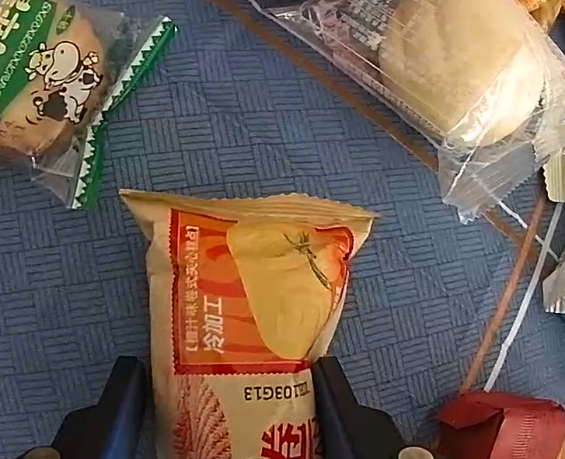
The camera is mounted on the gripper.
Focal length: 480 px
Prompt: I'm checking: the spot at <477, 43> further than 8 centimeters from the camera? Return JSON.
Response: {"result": true}

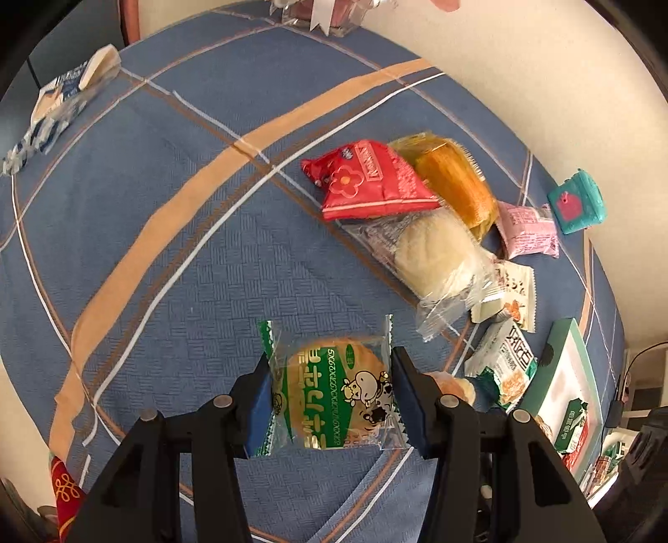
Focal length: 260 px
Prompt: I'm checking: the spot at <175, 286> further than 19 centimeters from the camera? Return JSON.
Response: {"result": false}

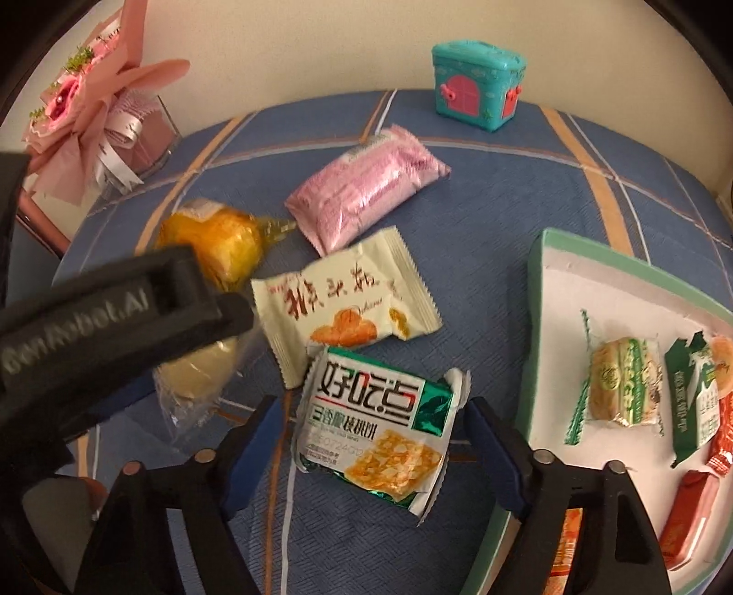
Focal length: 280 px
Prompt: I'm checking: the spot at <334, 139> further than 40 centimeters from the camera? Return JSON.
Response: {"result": false}

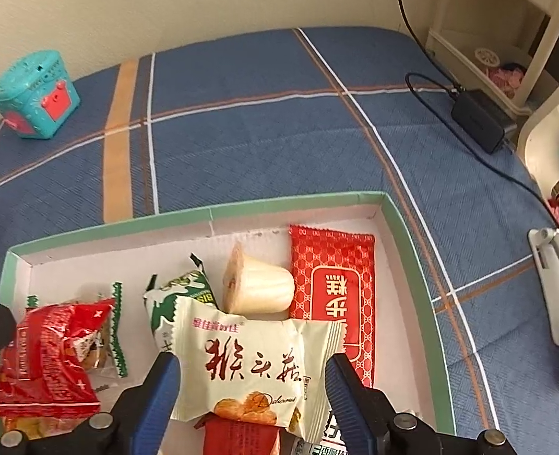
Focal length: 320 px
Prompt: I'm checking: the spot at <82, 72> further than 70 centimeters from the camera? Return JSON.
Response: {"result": false}

